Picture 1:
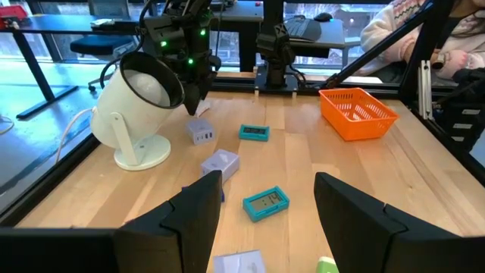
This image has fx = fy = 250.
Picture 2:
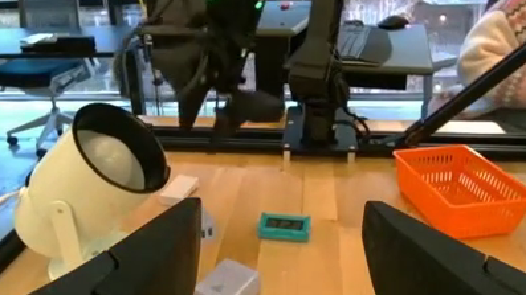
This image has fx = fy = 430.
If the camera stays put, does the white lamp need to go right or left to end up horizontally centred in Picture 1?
right

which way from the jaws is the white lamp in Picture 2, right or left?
left

